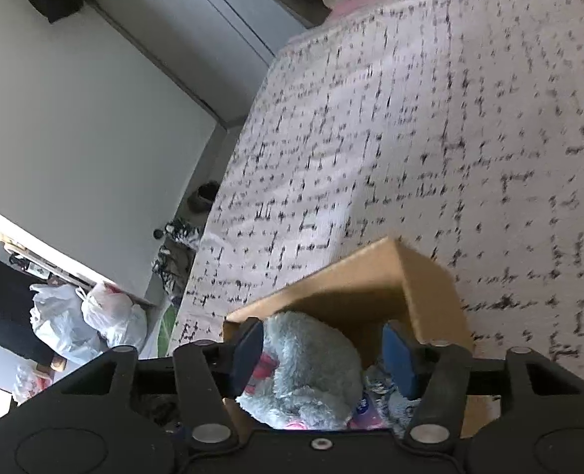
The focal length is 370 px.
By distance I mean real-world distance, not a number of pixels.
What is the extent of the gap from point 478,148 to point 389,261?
0.517 feet

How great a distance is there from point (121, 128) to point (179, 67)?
377 millimetres

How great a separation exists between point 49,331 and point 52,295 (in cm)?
14.4

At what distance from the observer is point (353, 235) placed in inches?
13.70

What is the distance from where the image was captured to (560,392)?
0.204ft

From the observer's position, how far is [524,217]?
23.7 centimetres

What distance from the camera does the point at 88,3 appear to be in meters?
1.13

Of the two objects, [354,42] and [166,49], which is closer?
[354,42]

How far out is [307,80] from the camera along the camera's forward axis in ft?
1.75

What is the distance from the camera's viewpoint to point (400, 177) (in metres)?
0.34

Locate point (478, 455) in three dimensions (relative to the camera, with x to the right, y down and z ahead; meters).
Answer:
(0.028, 0.035, 0.046)

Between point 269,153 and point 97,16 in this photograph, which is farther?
point 97,16

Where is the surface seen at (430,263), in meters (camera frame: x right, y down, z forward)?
(0.085, 0.016, 0.218)

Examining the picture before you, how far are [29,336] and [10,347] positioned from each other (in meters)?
0.15

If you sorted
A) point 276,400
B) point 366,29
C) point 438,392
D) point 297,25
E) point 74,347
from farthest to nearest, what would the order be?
point 74,347 → point 297,25 → point 366,29 → point 276,400 → point 438,392

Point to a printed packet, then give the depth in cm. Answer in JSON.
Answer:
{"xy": [366, 407], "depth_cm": 22.8}

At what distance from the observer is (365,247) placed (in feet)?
0.69

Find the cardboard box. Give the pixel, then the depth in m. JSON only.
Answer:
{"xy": [431, 292], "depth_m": 0.196}

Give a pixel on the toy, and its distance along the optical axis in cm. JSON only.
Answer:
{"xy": [306, 374], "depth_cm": 21.2}

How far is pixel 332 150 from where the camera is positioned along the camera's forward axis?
1.405 feet
